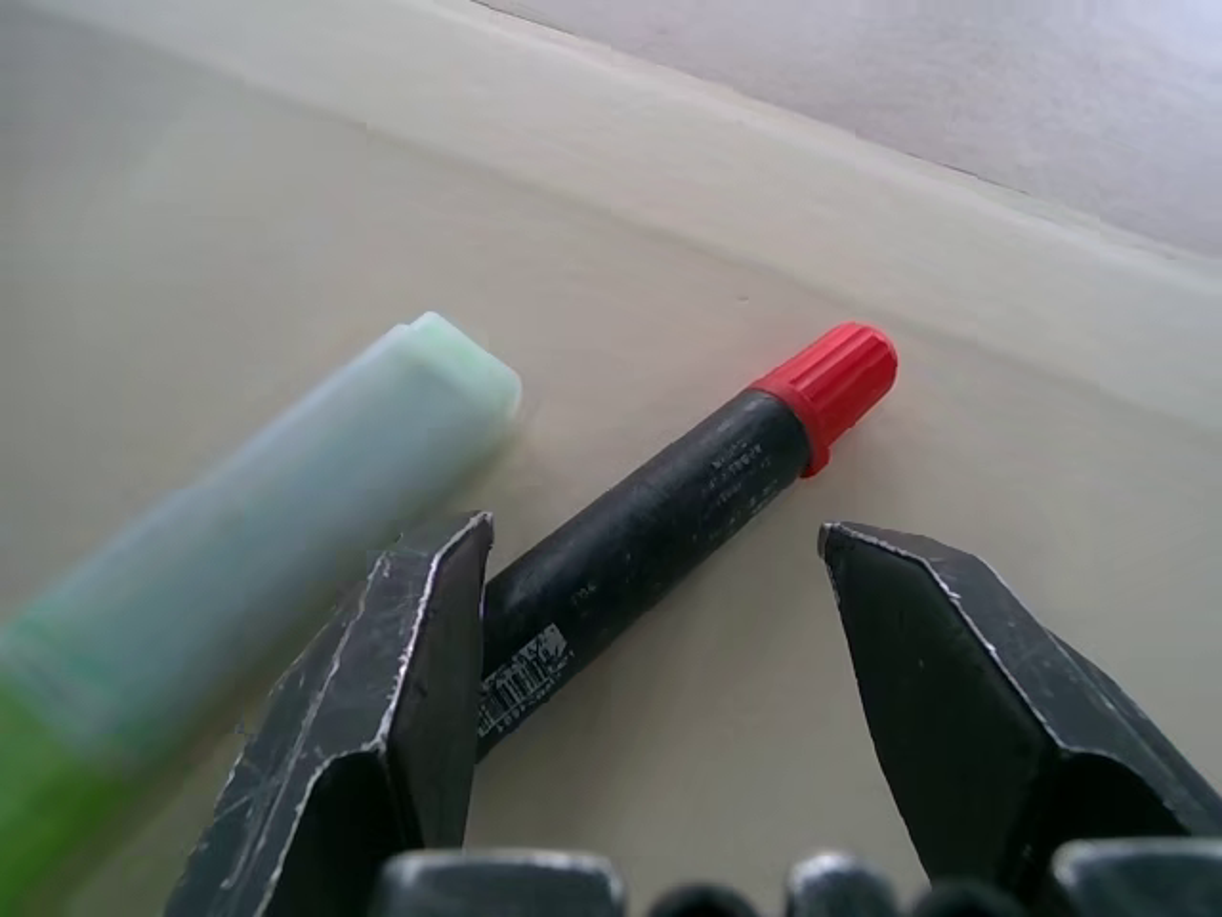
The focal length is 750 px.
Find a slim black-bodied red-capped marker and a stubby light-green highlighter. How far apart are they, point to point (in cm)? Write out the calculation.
Slim black-bodied red-capped marker: at (669, 505), depth ≈ 11.4 cm
Stubby light-green highlighter: at (247, 556), depth ≈ 10.0 cm
Difference in the image plane ≈ 5.8 cm
Depth difference = 11.4 - 10.0 = 1.4 cm
Straight-line distance = √(difference in the image plane² + depth difference²) = √(5.8² + 1.4²) = 6.0 cm
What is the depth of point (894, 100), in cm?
16.9
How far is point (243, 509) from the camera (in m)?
0.102
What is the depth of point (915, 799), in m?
0.077
